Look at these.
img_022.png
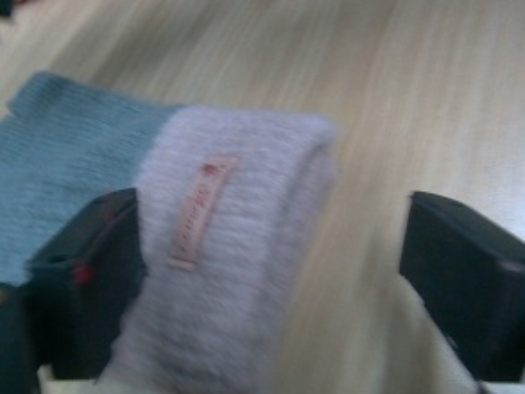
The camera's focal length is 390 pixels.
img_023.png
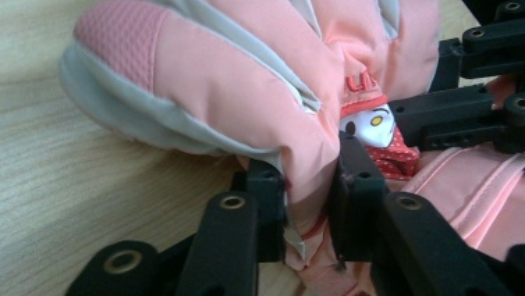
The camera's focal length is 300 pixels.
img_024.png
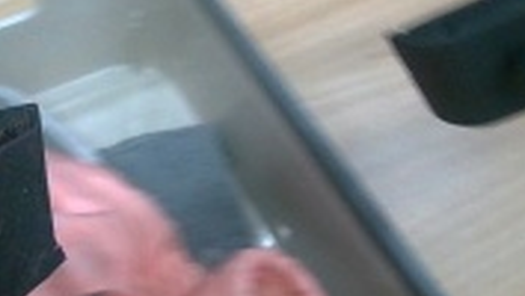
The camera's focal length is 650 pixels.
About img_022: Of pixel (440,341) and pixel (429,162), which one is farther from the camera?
pixel (429,162)
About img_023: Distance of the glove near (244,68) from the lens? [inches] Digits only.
3
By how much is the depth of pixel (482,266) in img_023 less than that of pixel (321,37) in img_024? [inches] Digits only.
12
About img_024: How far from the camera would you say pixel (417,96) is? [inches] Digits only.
13
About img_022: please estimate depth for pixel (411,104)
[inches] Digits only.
6
